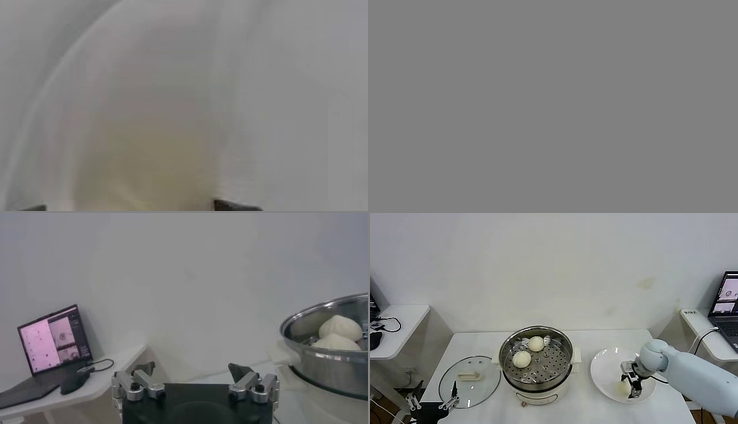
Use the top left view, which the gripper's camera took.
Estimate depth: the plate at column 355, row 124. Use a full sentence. The camera is separated from the plate at column 355, row 124 by 288 mm.
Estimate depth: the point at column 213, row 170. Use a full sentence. The camera is separated from the point at column 213, row 170 by 263 mm.
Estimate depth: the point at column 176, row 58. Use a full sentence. The camera is separated from the point at column 176, row 58 by 248 mm.
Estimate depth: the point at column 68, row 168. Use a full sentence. The camera is separated from the point at column 68, row 168 by 232 mm.
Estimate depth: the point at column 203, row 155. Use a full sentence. The camera is separated from the point at column 203, row 155 by 260 mm.
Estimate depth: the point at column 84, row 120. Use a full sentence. The camera is separated from the point at column 84, row 120 by 231 mm.
